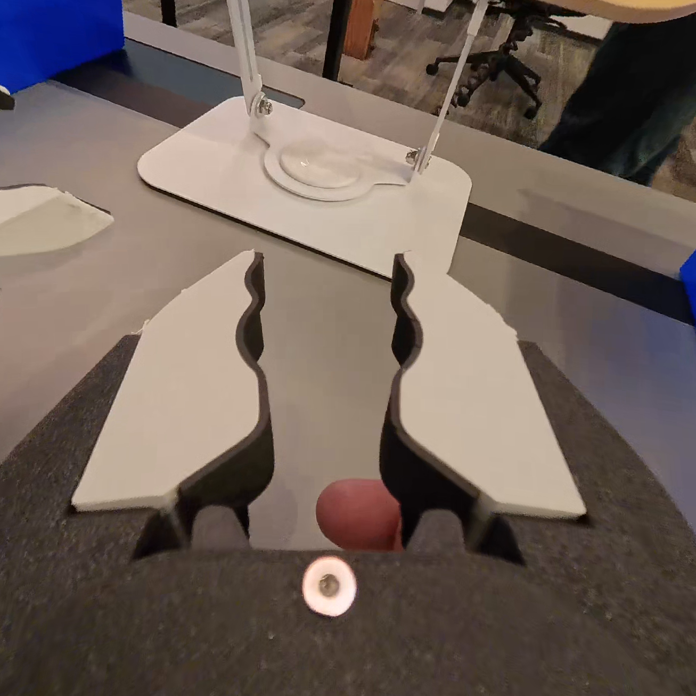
<question>Give me the direct distance from pixel [20, 195] to pixel [595, 68]. (Unit: meters) Round it. Answer in JSON.</question>
<answer>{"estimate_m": 1.08}</answer>
<question>Looking at this photo, what's the depth of pixel [207, 3]? (Unit: meters) Round it. Answer in JSON.</question>
<answer>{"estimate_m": 2.40}</answer>
<question>What depth does the camera see pixel [595, 68] at? (Unit: meters) Round it. Answer in JSON.</question>
<answer>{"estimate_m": 0.84}</answer>
<question>What depth does the camera see pixel [20, 195] at? (Unit: meters) Round it. Answer in JSON.</question>
<answer>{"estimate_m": 0.10}</answer>
